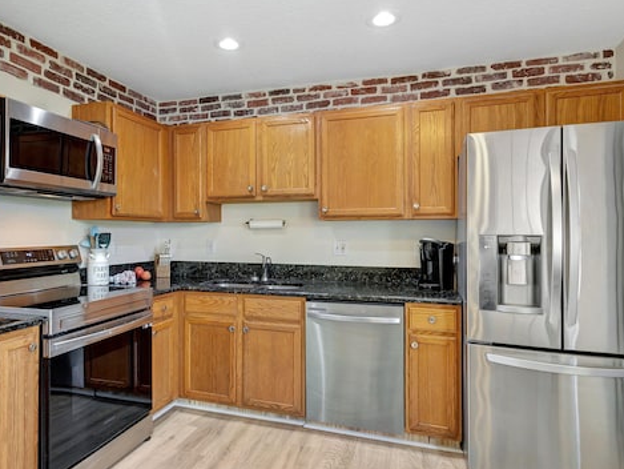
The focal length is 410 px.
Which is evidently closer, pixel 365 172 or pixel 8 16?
pixel 8 16

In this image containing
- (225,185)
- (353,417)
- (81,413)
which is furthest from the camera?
(225,185)

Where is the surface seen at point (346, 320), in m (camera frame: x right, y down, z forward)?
(0.21, 0.54, 2.67)

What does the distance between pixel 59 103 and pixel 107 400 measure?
6.14 feet

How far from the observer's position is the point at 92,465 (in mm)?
2118

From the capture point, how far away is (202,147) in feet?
10.8

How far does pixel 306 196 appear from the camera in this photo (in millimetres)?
3092

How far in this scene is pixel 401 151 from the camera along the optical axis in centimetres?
288

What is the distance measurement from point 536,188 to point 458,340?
0.97 m

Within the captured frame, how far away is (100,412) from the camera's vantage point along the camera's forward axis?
7.14 ft

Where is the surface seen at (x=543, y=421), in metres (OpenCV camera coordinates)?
(1.17, 0.95, 2.22)

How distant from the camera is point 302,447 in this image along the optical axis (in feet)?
8.53

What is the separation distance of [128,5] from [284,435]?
2.68 metres

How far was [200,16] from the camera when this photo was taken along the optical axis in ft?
7.02

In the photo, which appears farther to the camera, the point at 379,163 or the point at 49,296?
the point at 379,163

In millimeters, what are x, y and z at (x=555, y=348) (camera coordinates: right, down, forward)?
(1212, 568, 2189)

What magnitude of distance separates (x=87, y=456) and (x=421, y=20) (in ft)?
9.49

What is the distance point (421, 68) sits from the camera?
115 inches

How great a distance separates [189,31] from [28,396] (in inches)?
80.0

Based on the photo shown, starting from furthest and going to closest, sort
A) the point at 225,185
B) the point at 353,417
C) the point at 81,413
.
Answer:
the point at 225,185
the point at 353,417
the point at 81,413

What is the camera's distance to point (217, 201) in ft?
11.1

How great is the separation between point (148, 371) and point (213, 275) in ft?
3.66
